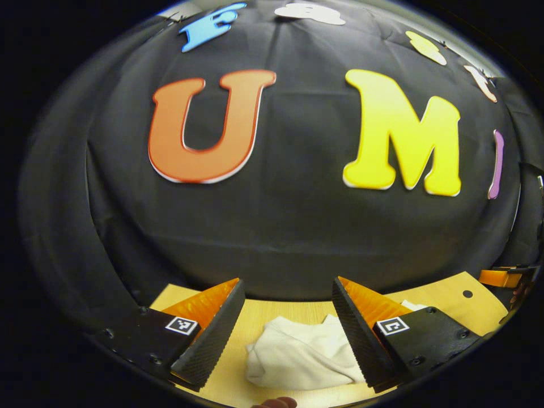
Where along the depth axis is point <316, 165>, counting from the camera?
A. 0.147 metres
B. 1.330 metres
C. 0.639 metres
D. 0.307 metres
D
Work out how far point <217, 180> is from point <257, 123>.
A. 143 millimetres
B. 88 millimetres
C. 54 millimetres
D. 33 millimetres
A
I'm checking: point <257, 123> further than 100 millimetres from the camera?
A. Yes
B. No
A
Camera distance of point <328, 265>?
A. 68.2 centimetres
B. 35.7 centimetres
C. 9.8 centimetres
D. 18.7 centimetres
B
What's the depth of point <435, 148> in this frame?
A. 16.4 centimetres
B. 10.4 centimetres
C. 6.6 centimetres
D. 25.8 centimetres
D
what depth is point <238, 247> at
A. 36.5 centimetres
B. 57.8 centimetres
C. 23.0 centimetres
A
